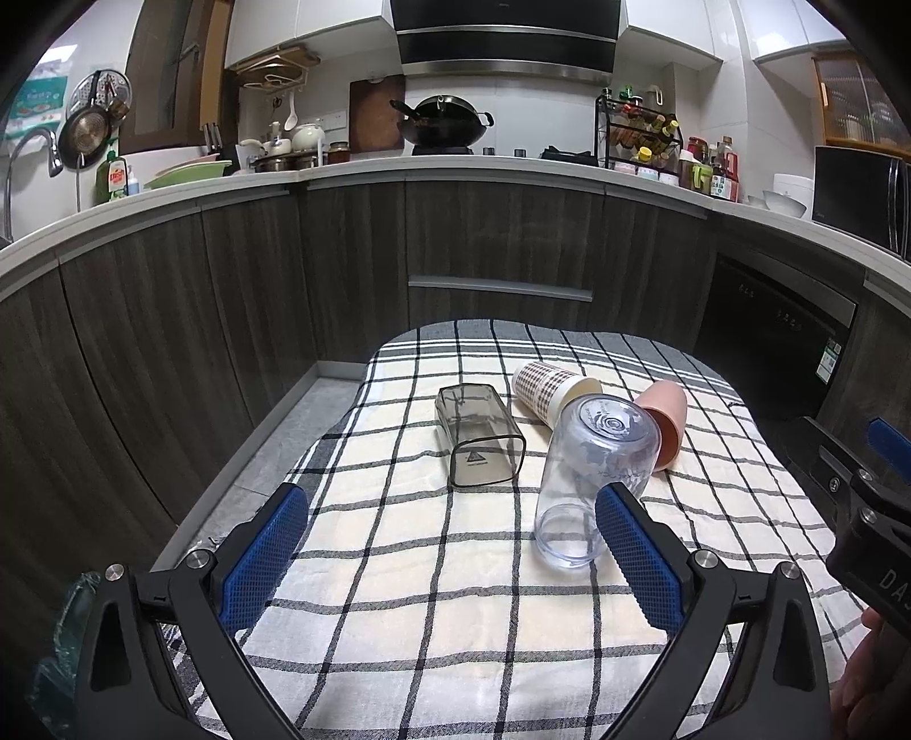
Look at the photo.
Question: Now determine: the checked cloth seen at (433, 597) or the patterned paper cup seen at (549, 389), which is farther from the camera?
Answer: The patterned paper cup

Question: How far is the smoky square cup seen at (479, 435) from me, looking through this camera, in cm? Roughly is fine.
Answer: 29 cm

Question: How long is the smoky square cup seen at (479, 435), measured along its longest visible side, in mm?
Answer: 101 mm

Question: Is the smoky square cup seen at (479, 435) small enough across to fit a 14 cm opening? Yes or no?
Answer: Yes

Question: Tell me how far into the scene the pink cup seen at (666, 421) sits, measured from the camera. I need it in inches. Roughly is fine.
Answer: 12 in

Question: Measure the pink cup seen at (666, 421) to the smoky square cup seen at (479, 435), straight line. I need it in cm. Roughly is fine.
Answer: 19 cm

